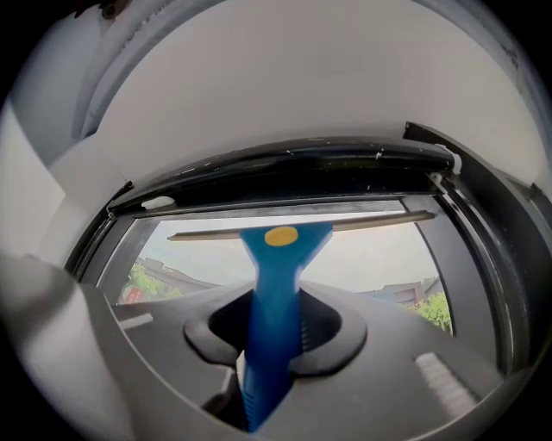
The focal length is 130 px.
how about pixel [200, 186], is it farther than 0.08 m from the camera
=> yes
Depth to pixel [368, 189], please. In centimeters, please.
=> 10.8
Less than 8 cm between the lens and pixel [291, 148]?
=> no
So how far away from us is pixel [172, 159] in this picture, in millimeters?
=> 269
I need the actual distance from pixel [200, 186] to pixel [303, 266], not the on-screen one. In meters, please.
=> 0.146
